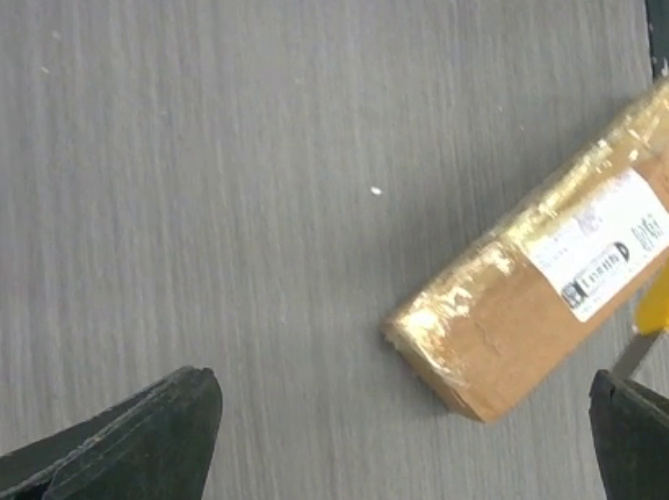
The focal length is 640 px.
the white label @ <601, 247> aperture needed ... 5 cm.
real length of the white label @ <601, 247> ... 7 cm.
